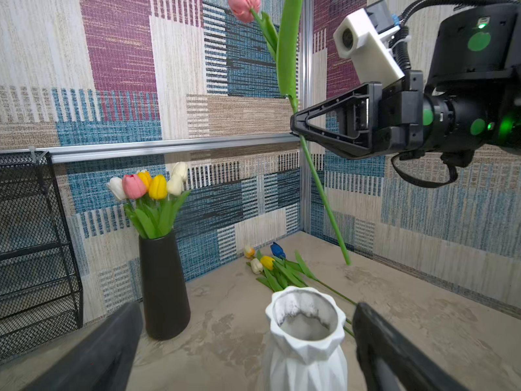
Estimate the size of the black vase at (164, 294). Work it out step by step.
Real span: about 20.7 cm
Opposite edges: (158, 238), (170, 338)
Apparent span = sqrt((170 - 158)^2 + (338 - 238)^2) = 101 px
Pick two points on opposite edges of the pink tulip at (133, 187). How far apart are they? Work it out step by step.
Real span: about 4.4 cm
Opposite edges: (125, 175), (140, 196)
Apparent span = sqrt((140 - 125)^2 + (196 - 175)^2) = 26 px
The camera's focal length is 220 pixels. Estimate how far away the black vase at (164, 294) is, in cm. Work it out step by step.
Distance from the camera = focal length * real span / apparent span = 220 * 20.7 / 101 = 45.1 cm
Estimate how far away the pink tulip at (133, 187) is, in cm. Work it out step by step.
Distance from the camera = focal length * real span / apparent span = 220 * 4.4 / 26 = 37.2 cm
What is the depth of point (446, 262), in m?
0.60
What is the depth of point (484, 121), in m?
0.22
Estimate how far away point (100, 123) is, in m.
0.50
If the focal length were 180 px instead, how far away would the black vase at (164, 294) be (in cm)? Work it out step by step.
Distance from the camera = focal length * real span / apparent span = 180 * 20.7 / 101 = 36.9 cm
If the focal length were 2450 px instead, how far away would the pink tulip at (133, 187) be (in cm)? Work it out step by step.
Distance from the camera = focal length * real span / apparent span = 2450 * 4.4 / 26 = 414.6 cm
